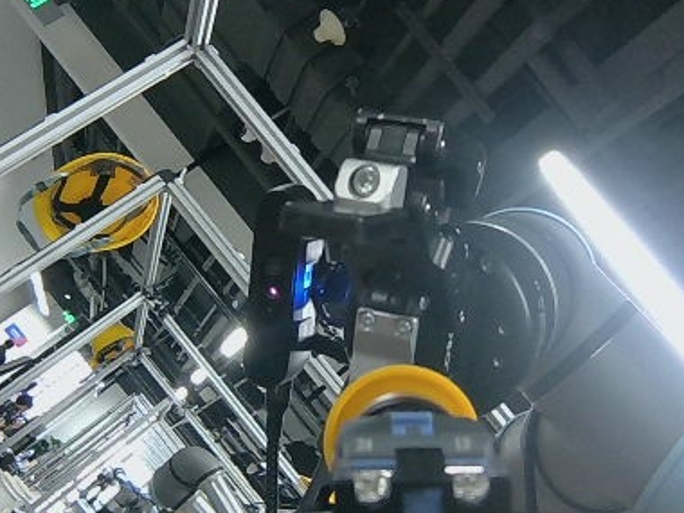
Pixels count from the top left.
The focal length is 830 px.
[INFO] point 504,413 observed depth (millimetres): 561
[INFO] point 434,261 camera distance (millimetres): 246
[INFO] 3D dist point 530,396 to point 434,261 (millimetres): 206
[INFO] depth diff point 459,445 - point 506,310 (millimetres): -149
